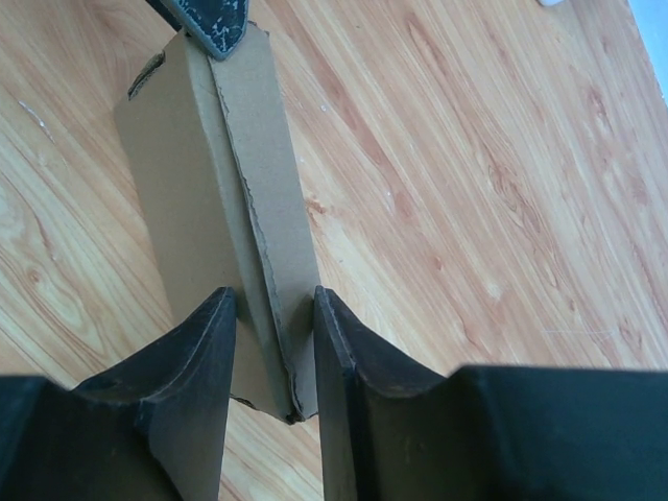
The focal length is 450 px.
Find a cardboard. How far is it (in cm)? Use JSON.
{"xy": [200, 115], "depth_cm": 13.6}
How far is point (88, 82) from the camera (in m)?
0.20
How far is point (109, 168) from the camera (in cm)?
19.9
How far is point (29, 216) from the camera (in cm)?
18.1
